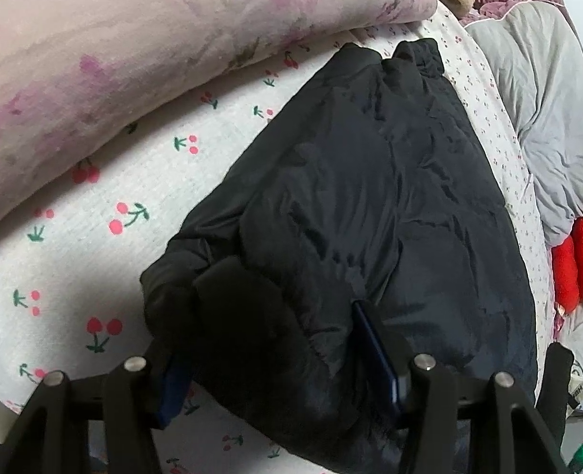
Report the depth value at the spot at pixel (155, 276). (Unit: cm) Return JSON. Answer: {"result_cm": 9.9}
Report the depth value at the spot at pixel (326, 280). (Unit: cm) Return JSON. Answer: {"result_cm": 11.4}
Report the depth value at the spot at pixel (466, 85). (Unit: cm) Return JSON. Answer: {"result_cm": 35.9}
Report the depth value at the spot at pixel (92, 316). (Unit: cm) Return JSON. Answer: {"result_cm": 9.6}
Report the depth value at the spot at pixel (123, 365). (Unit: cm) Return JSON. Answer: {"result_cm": 6.8}
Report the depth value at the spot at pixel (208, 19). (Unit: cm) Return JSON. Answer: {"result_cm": 8.2}
